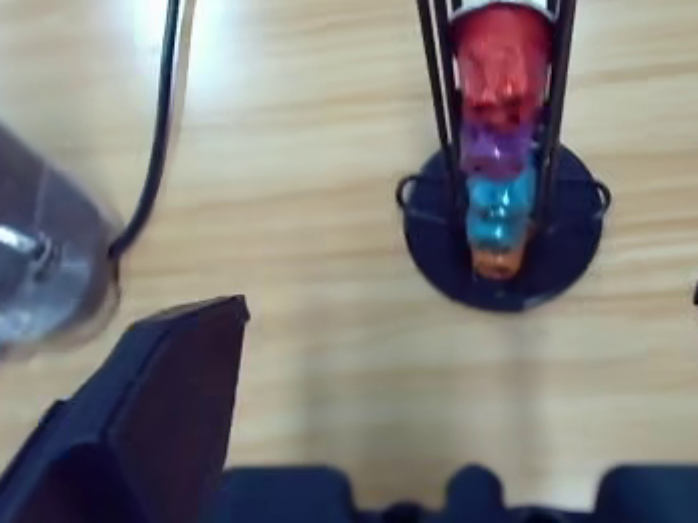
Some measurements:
Camera distance of the capsule rack at (498, 159)? In m, please.
Answer:
0.200 m.
For this image, determine the depth of point (305, 331). In m, please.
Answer:
0.333 m.
Kindly provide the distance between point (576, 225) and the capsule rack at (498, 159). In m, please.
Answer:
0.133 m.
Could you estimate how far point (97, 233) is from the camera? In m, please.
Answer:
0.355 m.
Can you tell how far point (181, 13) is from the camera? In m, please.
Answer:
0.436 m.
So how far away from us is point (576, 225) in this picture? In m, please.
Answer:
0.311 m.
Give me the depth of point (169, 353). In m, please.
Answer:
0.096 m.
